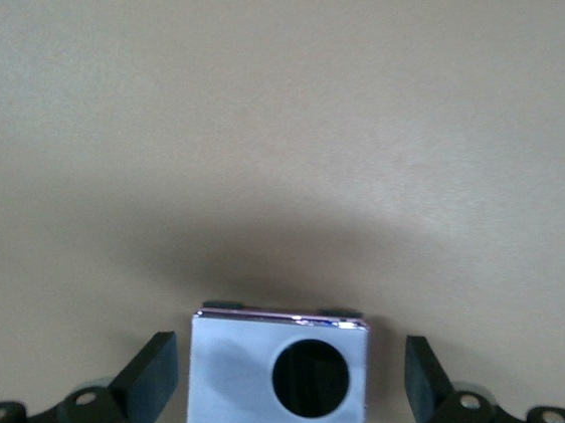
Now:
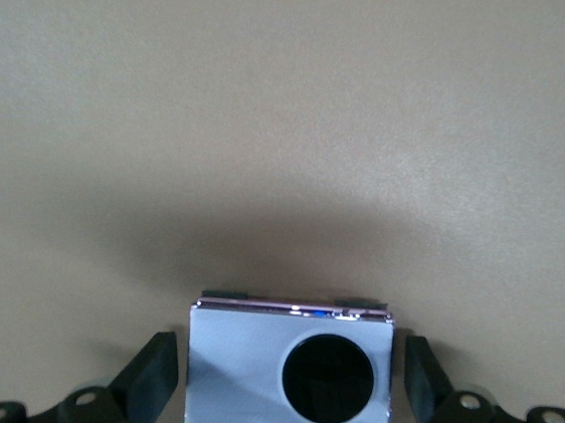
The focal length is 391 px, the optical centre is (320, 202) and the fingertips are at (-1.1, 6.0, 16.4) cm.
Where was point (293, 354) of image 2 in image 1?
[281, 357]
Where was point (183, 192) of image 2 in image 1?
[184, 201]
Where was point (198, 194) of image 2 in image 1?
[198, 203]
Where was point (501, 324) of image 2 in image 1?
[487, 325]
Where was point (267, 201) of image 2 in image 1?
[262, 209]
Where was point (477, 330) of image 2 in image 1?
[464, 331]
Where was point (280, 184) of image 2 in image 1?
[274, 193]
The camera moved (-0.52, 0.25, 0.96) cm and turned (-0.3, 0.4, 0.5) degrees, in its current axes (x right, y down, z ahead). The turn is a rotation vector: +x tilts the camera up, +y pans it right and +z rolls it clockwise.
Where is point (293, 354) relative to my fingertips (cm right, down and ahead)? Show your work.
In image 1: (281, 357)
Lens distortion: small
With the camera's turn undone = (281, 357) rotated by (0.3, -0.4, -0.5) degrees = (280, 355)
Shift in x = 280 - 293 = -13 px
Pixels from centre = 280 - 320 = -40 px
Depth = (focal length · move right - pixels from centre · move ahead) / shift = (391 · (-0.52) - (-40) · 0.96) / (-13) = (-203.32 - (-38.4)) / (-13) = -164.92 / (-13) = 12.7 cm
Right of the camera = (x - centre x) · depth / focal length = (293 - 320) · 12.7 / 391 = -0.9 cm
Down from the camera = (y - centre y) · depth / focal length = (354 - 202) · 12.7 / 391 = 4.9 cm
Offset = (right, down, depth) - fingertips = (-0.9, 4.9, 12.7) - (-1.1, 6.0, 16.4) = (0.2, -1.1, -3.7) cm
If I closed now, would that point be between the fingertips? maybe
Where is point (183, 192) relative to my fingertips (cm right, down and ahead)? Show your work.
In image 1: (184, 201)
Lens distortion: small
With the camera's turn undone = (184, 201) rotated by (0.3, -0.4, -0.5) degrees = (181, 200)
Shift in y = 200 - 192 = 8 px, too small to triangulate
Depth ≈ 15.7 cm
Right of the camera = (x - centre x) · depth / focal length = (183 - 320) · 15.7 / 391 = -5.5 cm
Down from the camera = (y - centre y) · depth / focal length = (192 - 202) · 15.7 / 391 = -0.4 cm
Offset = (right, down, depth) - fingertips = (-5.5, -0.4, 15.7) - (-1.1, 6.0, 16.4) = (-4.4, -6.4, -0.7) cm
If I closed now, would that point be between the fingertips? no
